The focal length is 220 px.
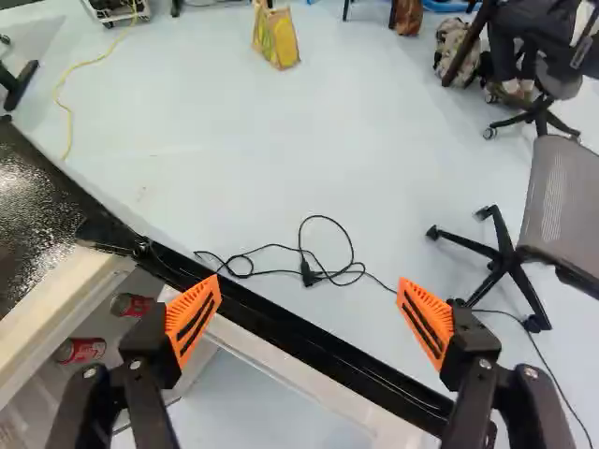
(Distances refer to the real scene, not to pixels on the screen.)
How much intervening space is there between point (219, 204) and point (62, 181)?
0.929 m

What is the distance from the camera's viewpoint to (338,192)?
130.1 centimetres

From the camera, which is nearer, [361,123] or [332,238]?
[332,238]

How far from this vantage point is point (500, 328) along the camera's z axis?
1024mm

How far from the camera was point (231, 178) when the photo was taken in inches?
52.23

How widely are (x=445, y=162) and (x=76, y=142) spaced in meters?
2.391

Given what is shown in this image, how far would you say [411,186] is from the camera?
1.327 m

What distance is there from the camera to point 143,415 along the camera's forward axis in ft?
0.272

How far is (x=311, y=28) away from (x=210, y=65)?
98.1cm

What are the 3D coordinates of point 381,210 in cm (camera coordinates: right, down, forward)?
(40.9, -12.7, 125.7)

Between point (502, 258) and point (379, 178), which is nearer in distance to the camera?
point (502, 258)

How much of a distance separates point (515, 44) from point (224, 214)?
80.29 inches

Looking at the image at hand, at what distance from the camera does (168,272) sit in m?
0.285

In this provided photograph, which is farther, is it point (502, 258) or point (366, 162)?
point (366, 162)

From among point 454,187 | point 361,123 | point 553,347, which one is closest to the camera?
point 553,347

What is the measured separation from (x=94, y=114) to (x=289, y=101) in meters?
1.373

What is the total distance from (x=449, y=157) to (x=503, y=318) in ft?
3.161

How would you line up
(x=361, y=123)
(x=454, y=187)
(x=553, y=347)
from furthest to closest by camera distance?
(x=361, y=123) → (x=454, y=187) → (x=553, y=347)

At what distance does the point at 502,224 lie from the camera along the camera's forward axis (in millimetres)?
1092

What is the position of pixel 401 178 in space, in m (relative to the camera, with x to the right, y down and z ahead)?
(0.558, -0.334, 1.349)

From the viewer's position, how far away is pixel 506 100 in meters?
1.528

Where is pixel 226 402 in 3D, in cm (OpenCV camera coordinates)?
(-32.3, 66.4, 86.9)

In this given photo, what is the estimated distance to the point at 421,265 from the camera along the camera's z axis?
1138 millimetres
